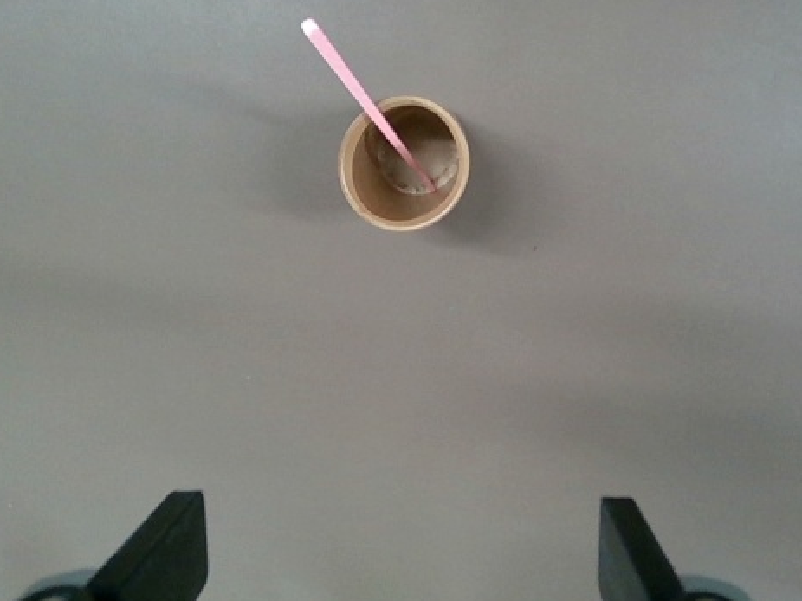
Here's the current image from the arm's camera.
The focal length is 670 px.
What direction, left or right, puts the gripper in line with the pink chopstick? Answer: left
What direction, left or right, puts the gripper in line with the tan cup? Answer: left
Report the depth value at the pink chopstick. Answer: about 0.316 meters
